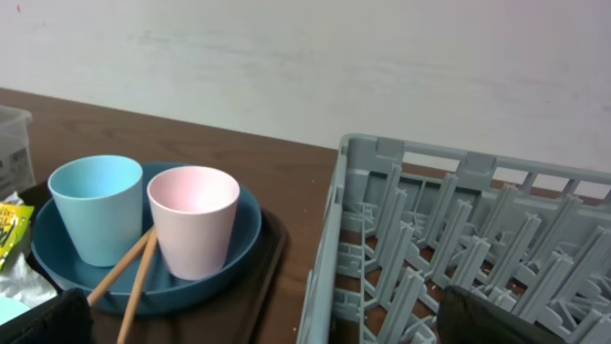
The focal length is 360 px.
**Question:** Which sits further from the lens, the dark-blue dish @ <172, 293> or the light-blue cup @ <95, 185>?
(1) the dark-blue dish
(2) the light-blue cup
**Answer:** 2

